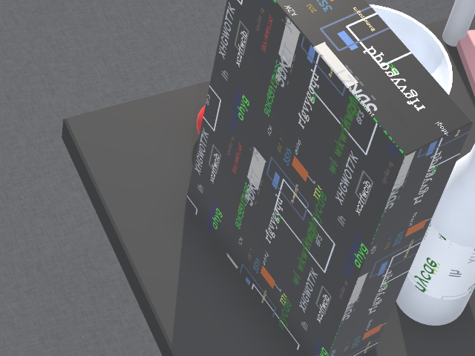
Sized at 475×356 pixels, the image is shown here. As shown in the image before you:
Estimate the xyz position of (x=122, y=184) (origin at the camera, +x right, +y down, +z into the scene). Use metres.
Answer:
(-0.093, 0.005, 1.285)

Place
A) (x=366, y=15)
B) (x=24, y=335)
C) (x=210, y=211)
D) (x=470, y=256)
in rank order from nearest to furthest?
(x=366, y=15) < (x=470, y=256) < (x=210, y=211) < (x=24, y=335)

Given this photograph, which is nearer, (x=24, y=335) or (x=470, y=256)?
(x=470, y=256)

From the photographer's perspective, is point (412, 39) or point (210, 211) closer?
point (210, 211)

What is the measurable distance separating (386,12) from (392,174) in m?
0.399

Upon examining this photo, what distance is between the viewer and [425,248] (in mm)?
1184

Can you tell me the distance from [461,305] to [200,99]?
0.289 m

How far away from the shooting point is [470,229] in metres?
1.138

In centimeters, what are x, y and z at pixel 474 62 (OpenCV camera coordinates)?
(21.1, -10.3, 140.4)

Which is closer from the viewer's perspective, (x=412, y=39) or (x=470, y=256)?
(x=470, y=256)

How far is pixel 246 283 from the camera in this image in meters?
1.247

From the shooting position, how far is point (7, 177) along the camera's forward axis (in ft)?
6.856

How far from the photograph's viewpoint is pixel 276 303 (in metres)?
1.216

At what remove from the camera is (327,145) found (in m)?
1.049

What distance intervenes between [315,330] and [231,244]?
0.109 m

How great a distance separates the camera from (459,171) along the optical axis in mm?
1129

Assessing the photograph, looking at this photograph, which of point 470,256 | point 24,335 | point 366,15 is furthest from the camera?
point 24,335

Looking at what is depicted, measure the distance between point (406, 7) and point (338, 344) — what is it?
1270 millimetres

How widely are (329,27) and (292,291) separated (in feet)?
0.801

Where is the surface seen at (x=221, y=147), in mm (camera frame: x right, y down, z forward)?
(-12, -23, 1187)

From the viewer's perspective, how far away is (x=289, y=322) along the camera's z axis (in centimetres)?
120.9

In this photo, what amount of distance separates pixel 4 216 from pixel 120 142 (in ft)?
2.548

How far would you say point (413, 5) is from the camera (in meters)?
2.375
